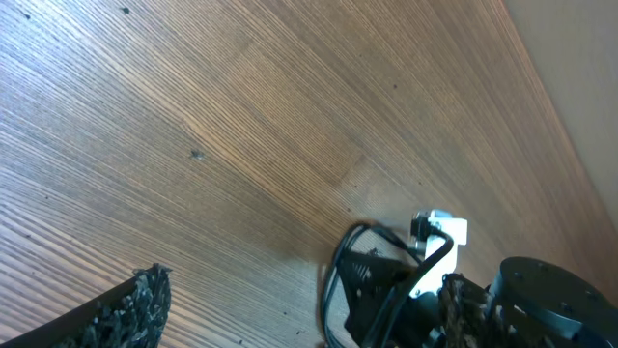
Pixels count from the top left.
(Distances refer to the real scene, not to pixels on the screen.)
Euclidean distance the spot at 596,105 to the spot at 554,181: 14 centimeters
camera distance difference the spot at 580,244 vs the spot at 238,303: 29 centimeters
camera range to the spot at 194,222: 29 centimeters
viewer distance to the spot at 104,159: 25 centimeters
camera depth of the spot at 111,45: 24 centimeters
